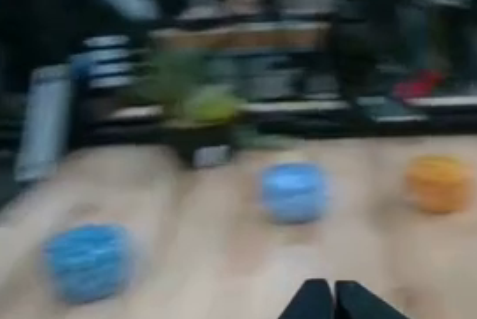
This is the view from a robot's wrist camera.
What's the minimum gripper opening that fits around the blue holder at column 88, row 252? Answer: Approx. 0.059 m
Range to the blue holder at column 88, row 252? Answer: Approx. 0.408 m
